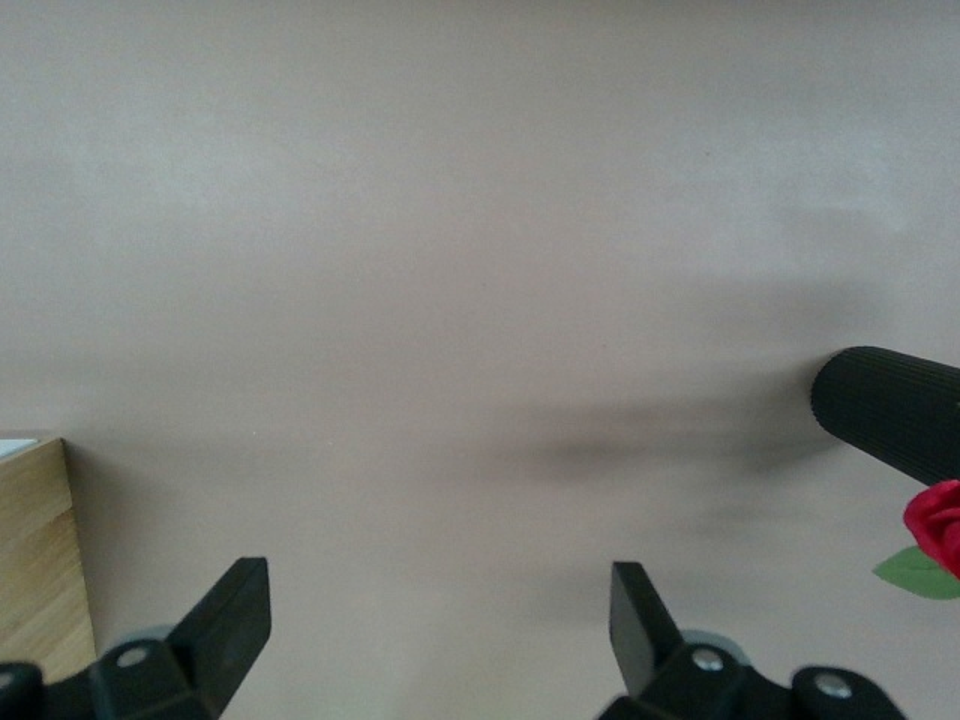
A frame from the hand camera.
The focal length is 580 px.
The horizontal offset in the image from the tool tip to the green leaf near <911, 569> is 32 cm right.
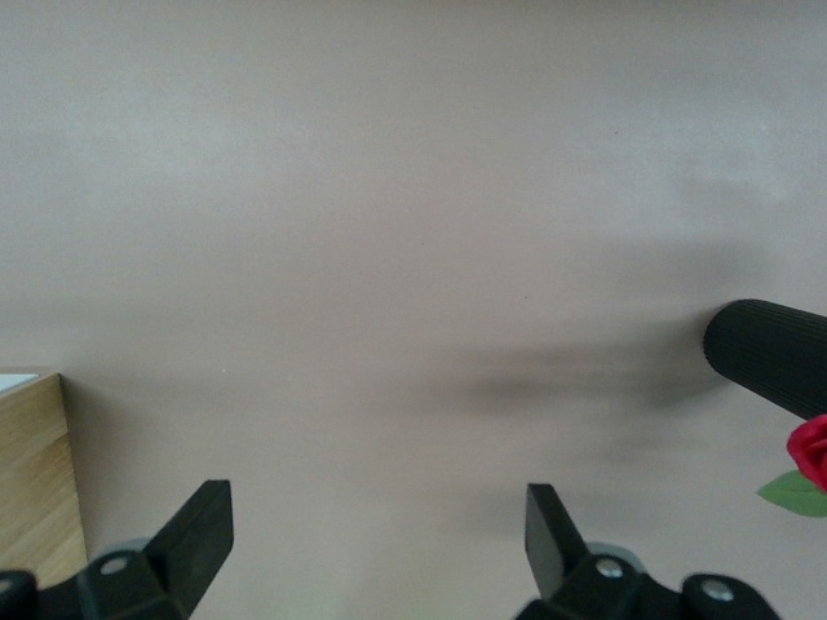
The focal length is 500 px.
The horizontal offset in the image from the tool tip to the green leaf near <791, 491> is 32 cm right.
